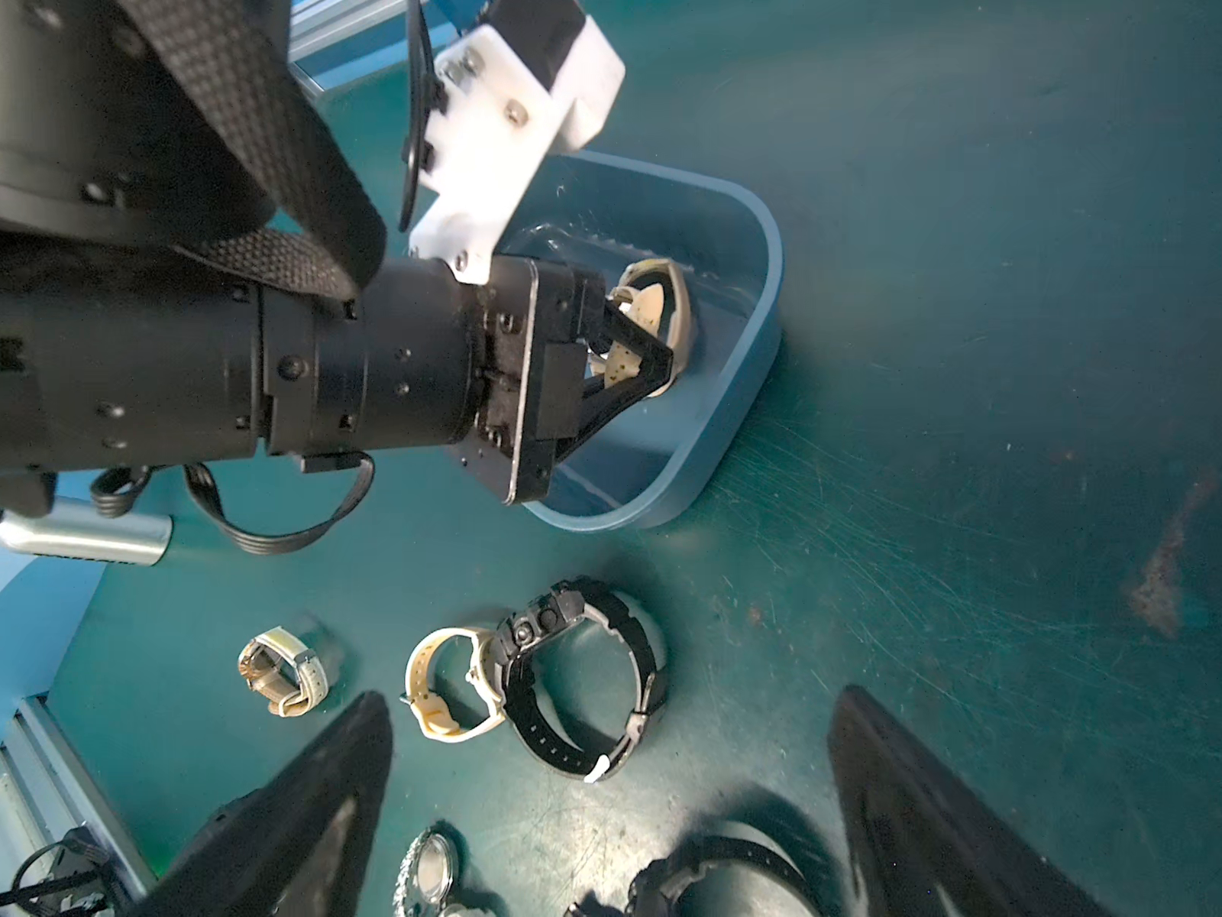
Q1. Could you tell me whether the black watch at (579, 600) would fit into a gap 6 centimetres wide? (yes/no)
A1. No

Q2. In terms of depth, which comes first from the camera: the black watch at (579, 600) or the beige watch at (431, 711)?
A2. The black watch

